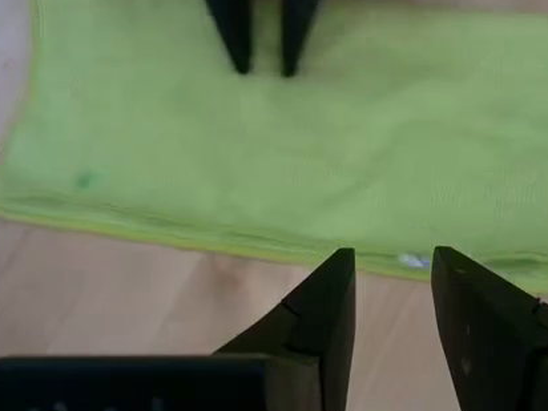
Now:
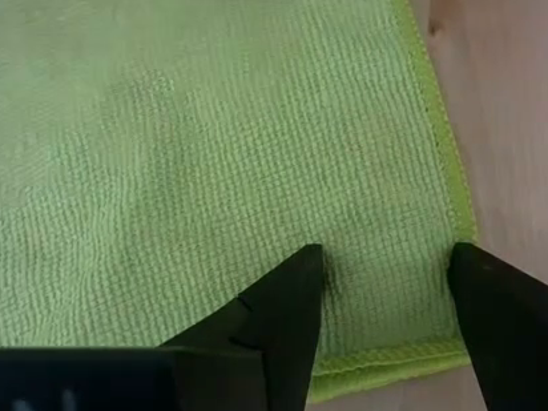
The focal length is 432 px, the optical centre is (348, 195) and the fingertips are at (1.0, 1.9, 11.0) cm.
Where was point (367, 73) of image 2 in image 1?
[533, 140]
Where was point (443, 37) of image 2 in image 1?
out of view
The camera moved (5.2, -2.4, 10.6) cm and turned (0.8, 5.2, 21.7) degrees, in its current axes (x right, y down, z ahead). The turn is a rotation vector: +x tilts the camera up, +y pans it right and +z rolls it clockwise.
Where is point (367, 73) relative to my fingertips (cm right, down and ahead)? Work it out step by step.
Match in image 1: (533, 140)
Lens distortion: small
With the camera's turn undone = (533, 140) rotated by (-0.8, -5.2, -21.7) degrees = (458, 92)
Shift in x = 458 − 367 = 91 px
Pixels from centre = 458 − 348 = 110 px
Depth = (focal length × move right − pixels from centre × move ahead) ÷ shift = (432 × 5.2 − 110 × 10.6) ÷ 91 = (2246.4 − 1166) ÷ 91 = 1080.4 ÷ 91 = 11.9 cm
Right of the camera = (x − centre x) × depth ÷ focal length = (367 − 348) × 11.9 ÷ 432 = 0.5 cm
Down from the camera = (y − centre y) × depth ÷ focal length = (73 − 195) × 11.9 ÷ 432 = -3.4 cm
From the fingertips = (right, down, depth) − fingertips = (0.5, -3.4, 11.9) − (1.0, 1.9, 11.0) = (-0.5, -5.3, 0.9) cm
If I closed now, would that point be between the fingertips? no
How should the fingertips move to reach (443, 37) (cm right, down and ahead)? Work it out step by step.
Match in image 1: out of view, so can't triangulate
Estimated depth ≈ 12.2 cm
Right of the camera = (x − centre x) × depth ÷ focal length = (443 − 348) × 12.2 ÷ 432 = 2.7 cm
Down from the camera = (y − centre y) × depth ÷ focal length = (37 − 195) × 12.2 ÷ 432 = -4.5 cm
From the fingertips = (right, down, depth) − fingertips = (2.7, -4.5, 12.2) − (1.0, 1.9, 11.0) = (1.7, -6.4, 1.2) cm
If I closed now, would that point be between the fingertips? no
